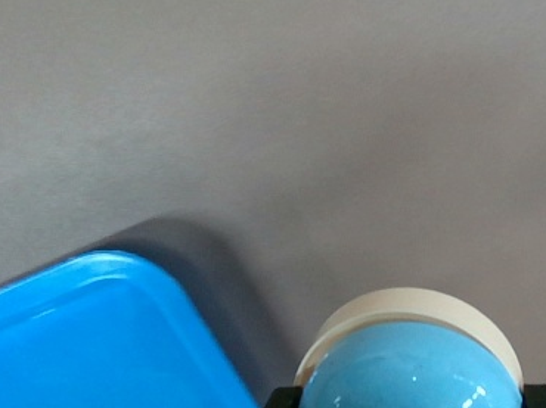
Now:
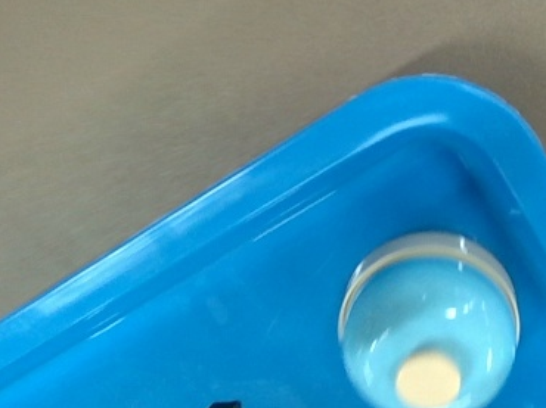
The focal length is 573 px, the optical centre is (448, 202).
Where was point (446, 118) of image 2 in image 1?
[124, 275]
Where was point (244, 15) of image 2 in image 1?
[26, 182]
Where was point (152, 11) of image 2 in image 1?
out of view
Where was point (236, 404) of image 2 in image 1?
on the gripper
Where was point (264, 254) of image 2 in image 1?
[36, 329]
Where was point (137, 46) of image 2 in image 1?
out of view
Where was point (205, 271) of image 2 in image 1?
out of view
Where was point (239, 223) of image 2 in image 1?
out of view
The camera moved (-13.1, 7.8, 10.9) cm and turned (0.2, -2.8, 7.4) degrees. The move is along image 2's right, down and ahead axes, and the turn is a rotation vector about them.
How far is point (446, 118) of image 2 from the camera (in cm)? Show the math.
Same point in image 1: (124, 275)
Lens distortion: small
Corrected for the turn = (124, 275) rotated by (-0.2, 2.8, -7.4) degrees = (172, 313)
Disparity in x = 172 - 446 = -274 px
Pixels from centre = 172 - 448 = -276 px
Depth = (focal length * move right - pixels from centre * move ahead) / disparity = (573 * (-13.1) - (-276) * 10.9) / (-274) = (-7506.3 - (-3008.4)) / (-274) = -4497.9 / (-274) = 16.4 cm
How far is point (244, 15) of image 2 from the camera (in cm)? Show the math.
Same point in image 1: (26, 182)
Lens distortion: too large to triangulate
Depth: about 18.5 cm
